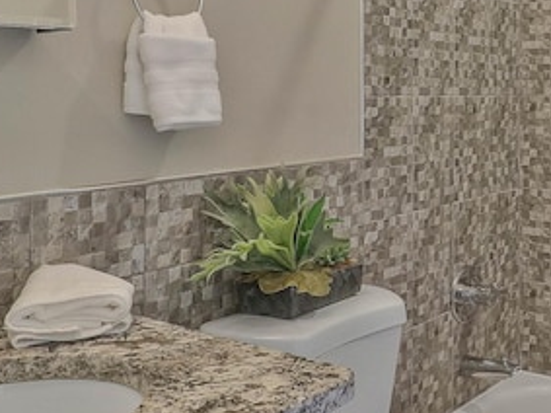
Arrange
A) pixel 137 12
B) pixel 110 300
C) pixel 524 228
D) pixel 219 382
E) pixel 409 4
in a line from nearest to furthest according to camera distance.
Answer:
pixel 219 382 < pixel 110 300 < pixel 137 12 < pixel 409 4 < pixel 524 228

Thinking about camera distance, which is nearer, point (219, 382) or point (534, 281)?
point (219, 382)

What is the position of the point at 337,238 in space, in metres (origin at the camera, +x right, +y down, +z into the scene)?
(0.12, 0.06, 1.61)

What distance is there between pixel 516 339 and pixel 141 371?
5.99ft

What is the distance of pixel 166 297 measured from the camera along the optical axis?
4.50 ft

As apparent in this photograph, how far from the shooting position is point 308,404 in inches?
33.7

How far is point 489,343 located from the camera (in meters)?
2.38

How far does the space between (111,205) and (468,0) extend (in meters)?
1.34

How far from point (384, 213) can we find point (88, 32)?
916mm

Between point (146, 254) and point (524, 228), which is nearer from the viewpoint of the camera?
point (146, 254)

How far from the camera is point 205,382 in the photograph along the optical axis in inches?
35.5

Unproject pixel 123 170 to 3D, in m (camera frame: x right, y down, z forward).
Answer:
(-0.25, -0.06, 1.30)

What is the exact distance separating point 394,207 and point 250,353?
100 cm

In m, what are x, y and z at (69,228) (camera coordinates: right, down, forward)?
(-0.32, 0.03, 1.21)

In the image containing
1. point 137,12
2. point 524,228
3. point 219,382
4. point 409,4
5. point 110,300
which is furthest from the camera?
point 524,228

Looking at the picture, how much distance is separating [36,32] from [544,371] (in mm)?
1947

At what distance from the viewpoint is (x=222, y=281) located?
1488mm

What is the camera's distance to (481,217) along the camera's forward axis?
7.59ft

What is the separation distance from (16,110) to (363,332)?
2.37 feet

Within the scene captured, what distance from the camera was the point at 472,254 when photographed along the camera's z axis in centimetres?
228

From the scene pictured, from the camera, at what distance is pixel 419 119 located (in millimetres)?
2013

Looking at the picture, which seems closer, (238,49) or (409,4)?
(238,49)

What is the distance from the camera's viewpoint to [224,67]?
58.3 inches
